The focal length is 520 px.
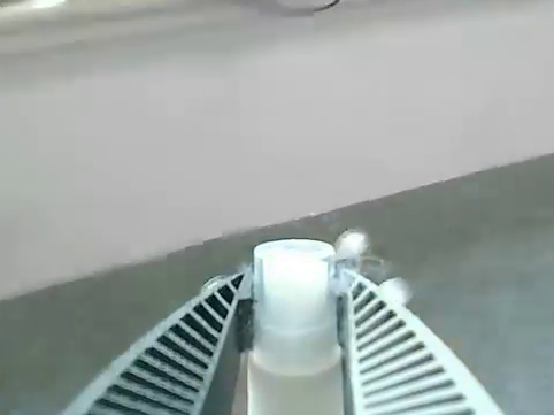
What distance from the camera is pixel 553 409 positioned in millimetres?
410

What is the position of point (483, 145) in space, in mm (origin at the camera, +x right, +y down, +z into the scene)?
(240, -72, 606)

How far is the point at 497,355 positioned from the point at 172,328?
1.353 feet

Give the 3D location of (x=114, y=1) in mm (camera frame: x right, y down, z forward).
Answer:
(-109, -137, 348)

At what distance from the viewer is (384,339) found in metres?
0.104

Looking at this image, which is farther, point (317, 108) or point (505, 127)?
point (505, 127)

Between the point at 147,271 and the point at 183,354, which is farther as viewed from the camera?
the point at 147,271

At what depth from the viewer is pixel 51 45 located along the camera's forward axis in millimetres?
375

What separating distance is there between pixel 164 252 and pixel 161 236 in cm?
2.2

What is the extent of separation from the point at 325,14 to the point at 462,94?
0.194 m

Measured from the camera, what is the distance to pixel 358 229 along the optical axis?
1.910 ft

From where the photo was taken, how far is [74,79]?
40.6 centimetres

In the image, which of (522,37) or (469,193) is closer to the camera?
(522,37)

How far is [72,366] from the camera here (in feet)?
1.480

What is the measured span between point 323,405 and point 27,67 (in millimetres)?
359

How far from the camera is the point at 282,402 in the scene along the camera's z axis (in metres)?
0.131

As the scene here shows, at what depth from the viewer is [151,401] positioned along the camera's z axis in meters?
0.091
